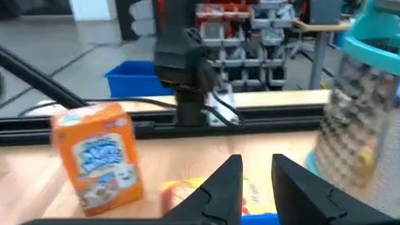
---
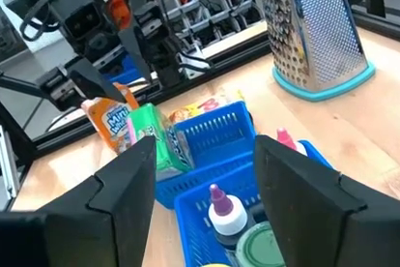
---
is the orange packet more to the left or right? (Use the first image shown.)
Left.

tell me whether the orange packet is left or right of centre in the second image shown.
Left.

